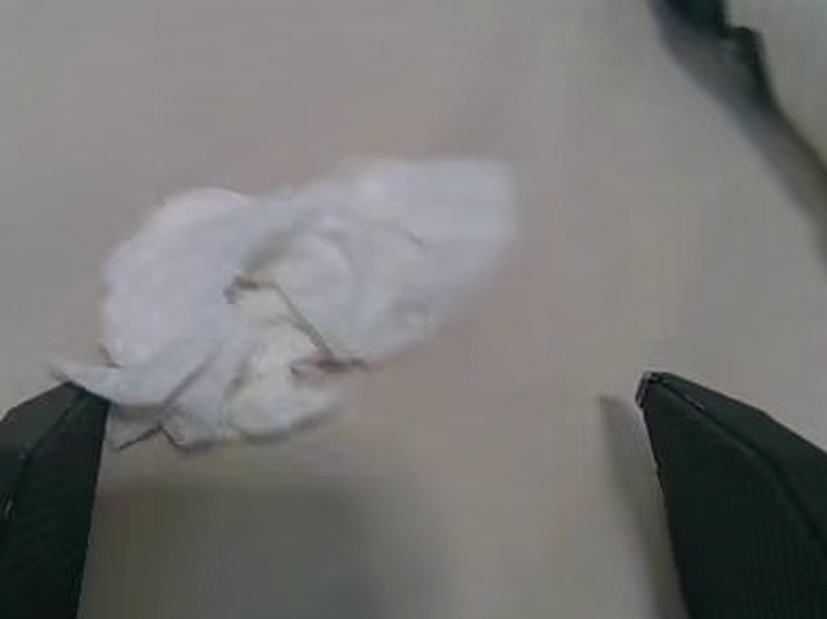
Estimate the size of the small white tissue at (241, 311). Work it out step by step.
True span ≈ 5.2 cm
Opposite edges: (103, 334), (488, 272)
Apparent span = √((488 − 103)² + (334 − 272)²) = 390 px
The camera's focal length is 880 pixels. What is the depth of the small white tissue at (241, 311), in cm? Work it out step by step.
Depth = focal length × true span ÷ apparent span = 880 × 5.2 ÷ 390 = 11.7 cm
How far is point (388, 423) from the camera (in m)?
0.105
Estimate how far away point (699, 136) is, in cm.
14.3
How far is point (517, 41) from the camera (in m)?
0.158
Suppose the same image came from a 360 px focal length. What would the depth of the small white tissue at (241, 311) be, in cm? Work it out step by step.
Depth = focal length × true span ÷ apparent span = 360 × 5.2 ÷ 390 = 4.8 cm
